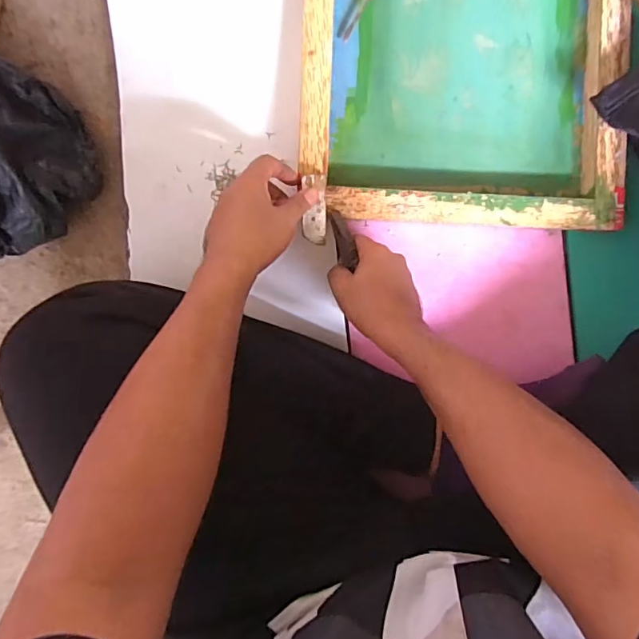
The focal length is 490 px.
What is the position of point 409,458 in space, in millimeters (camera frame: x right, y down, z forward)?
(100, 146, 552)

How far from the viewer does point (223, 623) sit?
1.552 ft

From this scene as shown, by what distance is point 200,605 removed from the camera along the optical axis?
0.475 metres

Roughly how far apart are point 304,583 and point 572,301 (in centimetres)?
42.1

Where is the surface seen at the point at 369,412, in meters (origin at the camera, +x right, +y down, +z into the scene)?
(0.059, 0.099, 0.563)

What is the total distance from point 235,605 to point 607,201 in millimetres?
552

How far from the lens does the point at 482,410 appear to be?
1.309 feet

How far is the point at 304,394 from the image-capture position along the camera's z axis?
0.556 m

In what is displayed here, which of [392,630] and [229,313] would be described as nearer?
[392,630]

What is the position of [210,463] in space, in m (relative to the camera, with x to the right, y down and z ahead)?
(-0.080, 0.104, 0.398)

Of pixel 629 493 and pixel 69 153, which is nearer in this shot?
pixel 629 493

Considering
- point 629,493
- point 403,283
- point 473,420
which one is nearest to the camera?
point 629,493

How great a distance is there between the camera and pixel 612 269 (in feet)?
1.773

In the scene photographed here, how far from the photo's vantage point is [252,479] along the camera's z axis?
0.526 meters

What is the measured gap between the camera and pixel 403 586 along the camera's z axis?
386mm

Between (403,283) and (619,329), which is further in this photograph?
(619,329)

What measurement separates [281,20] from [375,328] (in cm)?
37.3

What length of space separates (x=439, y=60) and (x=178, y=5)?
312 mm

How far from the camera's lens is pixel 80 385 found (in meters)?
0.471

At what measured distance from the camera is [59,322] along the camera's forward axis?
0.459m

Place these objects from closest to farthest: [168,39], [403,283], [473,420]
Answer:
[473,420]
[403,283]
[168,39]

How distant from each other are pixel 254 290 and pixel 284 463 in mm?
184

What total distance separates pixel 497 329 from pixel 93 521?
1.421 feet
